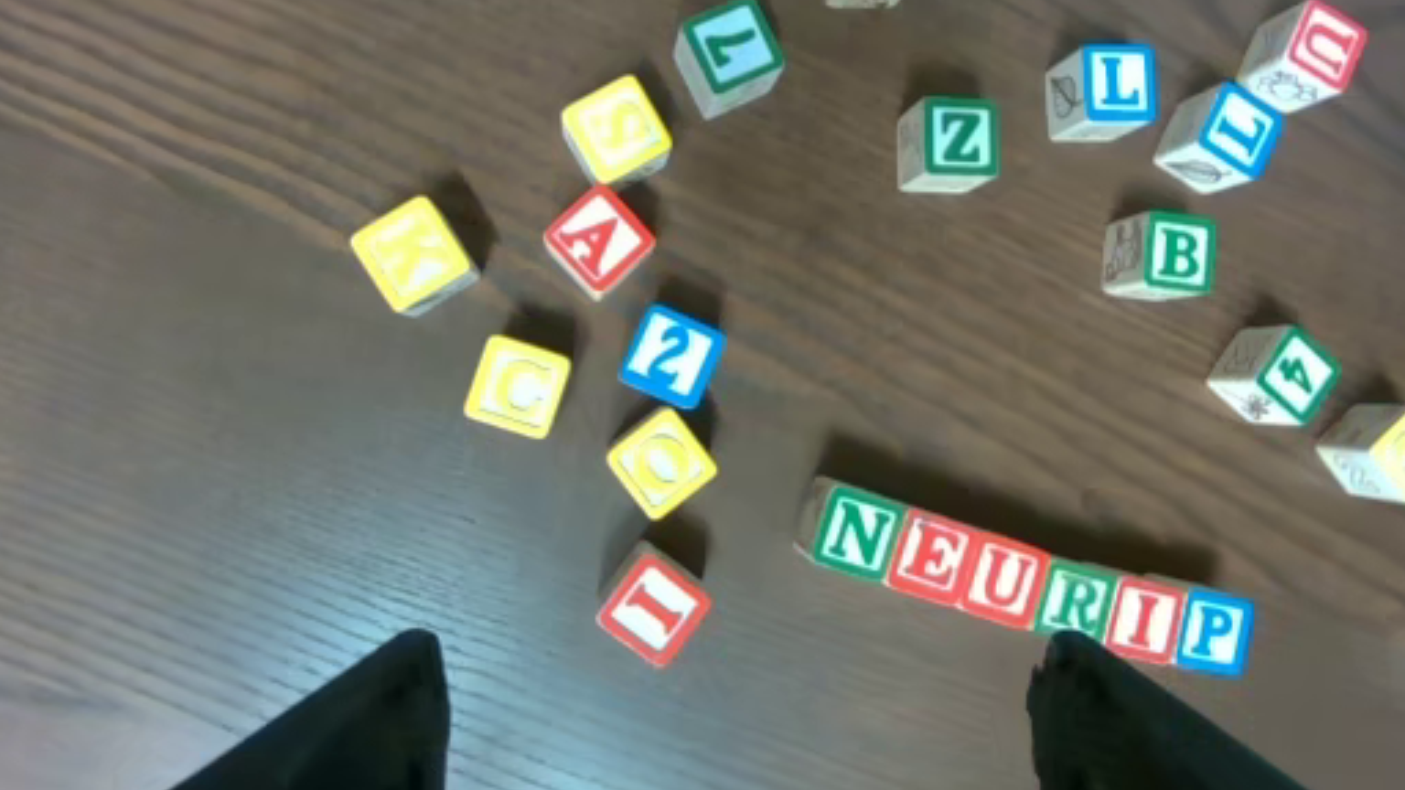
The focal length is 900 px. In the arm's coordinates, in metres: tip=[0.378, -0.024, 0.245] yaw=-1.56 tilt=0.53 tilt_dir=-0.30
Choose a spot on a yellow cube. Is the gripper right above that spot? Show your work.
Yellow cube: pixel (662, 464)
Spot straight below the gripper: (613, 482)
Offset right in the image ≈ 0.016 m
Offset up in the image ≈ 0.009 m
Image right, in the arm's axes = (cos(yaw), sin(yaw)) = (cos(-1.56), sin(-1.56)) = (0.011, -1.000)
Image up, in the arm's axes = (-sin(yaw), cos(yaw)) = (1.000, 0.011)
Move = offset right * image right + offset up * image up = 0.016 * (0.011, -1.000) + 0.009 * (1.000, 0.011) = (0.009, -0.016) m
Target = tip + move = (0.378, -0.024) + (0.009, -0.016) = (0.387, -0.040) m
Distance to move = sqrt(0.009^2 + (-0.016)^2) = 0.018 m
Lined up (within 0.02 m)? 0.018 < 0.02, so yes
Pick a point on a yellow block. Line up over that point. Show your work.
Yellow block: pixel (522, 371)
Spot straight below the gripper: (613, 482)
Offset right in the image ≈ -0.033 m
Offset up in the image ≈ 0.041 m
Image right, in the arm's axes = (cos(yaw), sin(yaw)) = (cos(-1.56), sin(-1.56)) = (0.011, -1.000)
Image up, in the arm's axes = (-sin(yaw), cos(yaw)) = (1.000, 0.011)
Move = offset right * image right + offset up * image up = -0.033 * (0.011, -1.000) + 0.041 * (1.000, 0.011) = (0.041, 0.033) m
Target = tip + move = (0.378, -0.024) + (0.041, 0.033) = (0.419, 0.009) m
Distance to move = sqrt(0.041^2 + 0.033^2) = 0.053 m
Lined up to begin with (within 0.02 m)? 0.053 >= 0.02, so no
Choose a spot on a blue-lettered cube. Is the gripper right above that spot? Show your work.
Blue-lettered cube: pixel (1101, 97)
Spot straight below the gripper: (613, 482)
Offset right in the image ≈ 0.184 m
Offset up in the image ≈ 0.152 m
Image right, in the arm's axes = (cos(yaw), sin(yaw)) = (cos(-1.56), sin(-1.56)) = (0.011, -1.000)
Image up, in the arm's axes = (-sin(yaw), cos(yaw)) = (1.000, 0.011)
Move = offset right * image right + offset up * image up = 0.184 * (0.011, -1.000) + 0.152 * (1.000, 0.011) = (0.154, -0.182) m
Target = tip + move = (0.378, -0.024) + (0.154, -0.182) = (0.532, -0.206) m
Distance to move = sqrt(0.154^2 + (-0.182)^2) = 0.238 m
Lined up (within 0.02 m)? 0.238 >= 0.02, so no
